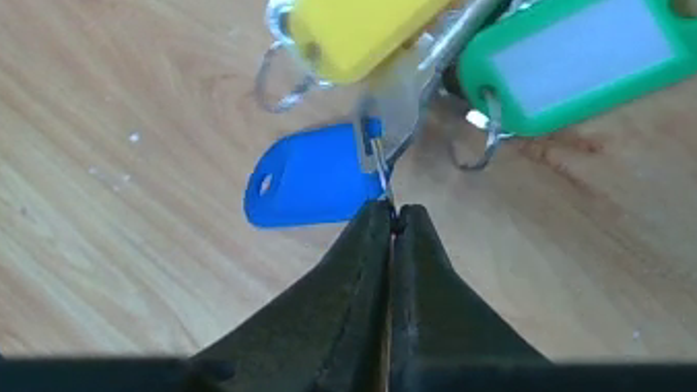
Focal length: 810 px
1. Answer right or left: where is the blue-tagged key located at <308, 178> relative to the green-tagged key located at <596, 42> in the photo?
Left.
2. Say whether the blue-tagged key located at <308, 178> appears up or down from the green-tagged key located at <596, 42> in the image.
Down.
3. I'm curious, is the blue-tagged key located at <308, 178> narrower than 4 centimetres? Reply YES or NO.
YES.
